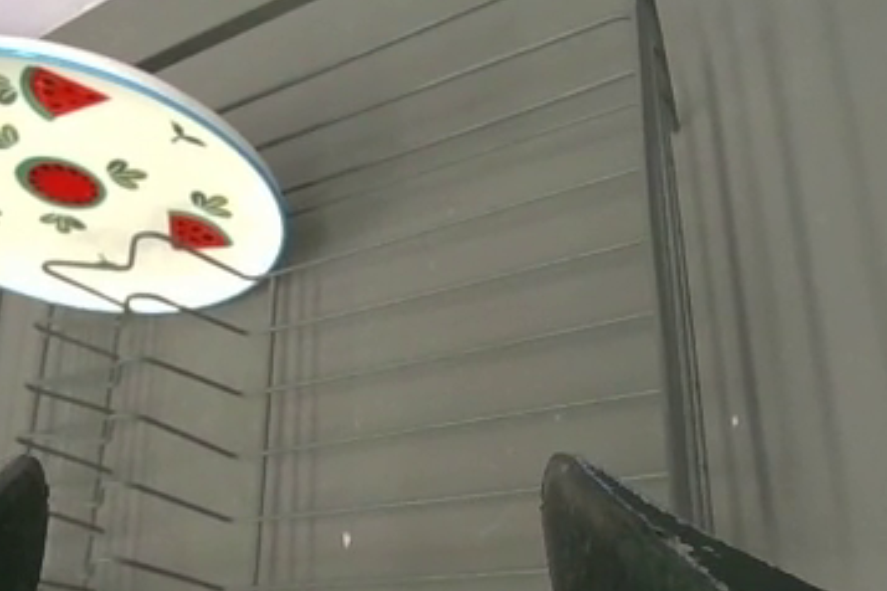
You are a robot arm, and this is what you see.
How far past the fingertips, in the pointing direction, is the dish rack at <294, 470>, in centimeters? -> ~16.8 centimeters
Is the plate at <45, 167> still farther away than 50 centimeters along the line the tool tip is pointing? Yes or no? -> no
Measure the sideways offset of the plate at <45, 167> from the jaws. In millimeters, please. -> left 119 millimeters
